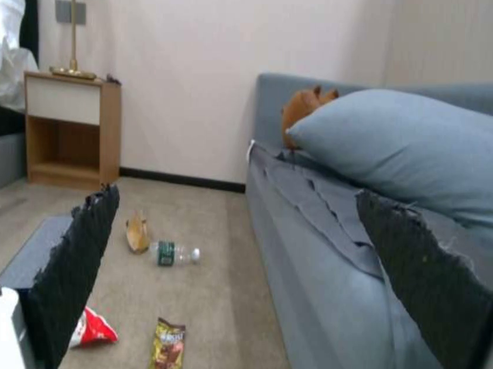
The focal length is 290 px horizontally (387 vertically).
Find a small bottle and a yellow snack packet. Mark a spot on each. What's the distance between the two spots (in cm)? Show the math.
Small bottle: at (168, 253), depth: about 100.0 cm
Yellow snack packet: at (165, 363), depth: about 64.9 cm
Gap across the image: about 14.5 cm
Depth gap = 100.0 - 64.9 = 35.1 cm
Total distance = sqrt(gap across the image^2 + depth gap^2) = sqrt(14.5^2 + 35.1^2) = 38.0 cm
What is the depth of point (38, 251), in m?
0.075
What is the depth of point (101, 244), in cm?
10.0
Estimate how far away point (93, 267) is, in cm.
9.4
